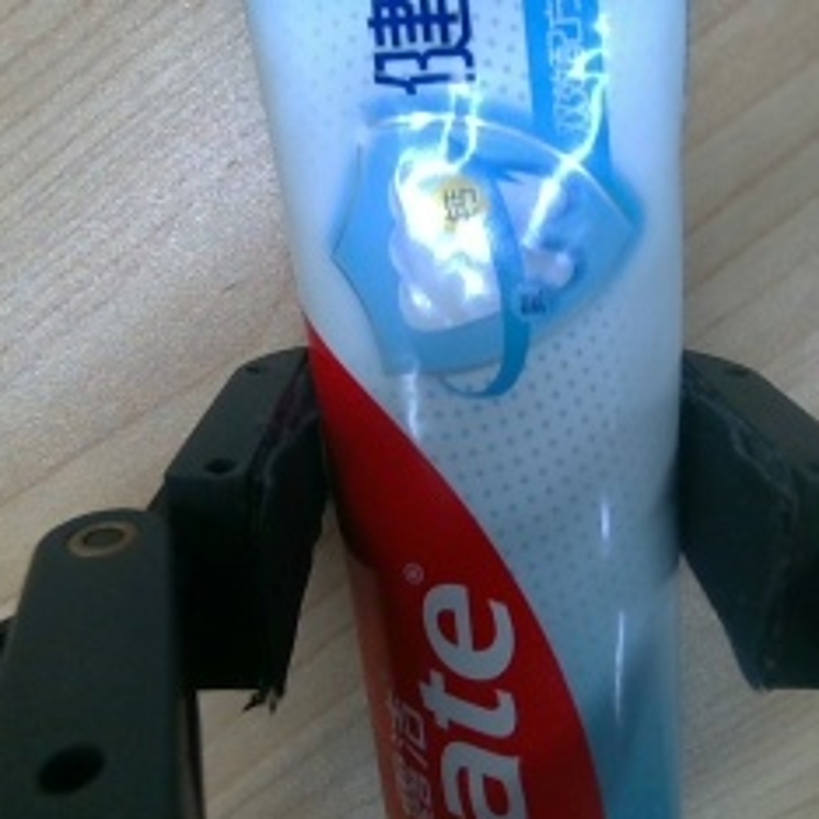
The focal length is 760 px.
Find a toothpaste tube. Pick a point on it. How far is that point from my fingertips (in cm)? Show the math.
Where the fingertips would meet: at (509, 433), depth ≈ 11.2 cm
Toothpaste tube: at (481, 117), depth ≈ 6.5 cm
Forward = object depth - fingertip depth = 6.5 - 11.2 = -4.7 cm
Right of the fingertips ≈ -0.6 cm
Down from the fingertips ≈ -2.8 cm
Total distance = sqrt(forward^2 + right^2 + down^2) = sqrt((-4.7)^2 + (-0.6)^2 + (-2.8)^2) = 5.5 cm
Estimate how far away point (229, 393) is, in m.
0.085
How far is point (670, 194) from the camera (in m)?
0.072
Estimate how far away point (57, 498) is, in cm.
11.0
